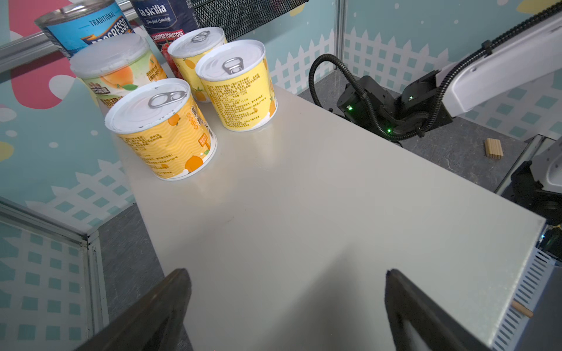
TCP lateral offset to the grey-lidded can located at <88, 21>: left 0.21 m
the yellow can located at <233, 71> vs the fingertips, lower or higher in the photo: higher
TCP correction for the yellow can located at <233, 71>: left 0.05 m, then up 0.08 m
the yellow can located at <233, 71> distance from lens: 0.19 m
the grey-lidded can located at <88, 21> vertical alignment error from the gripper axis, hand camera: up 0.13 m
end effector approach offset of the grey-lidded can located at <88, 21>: 0.20 m
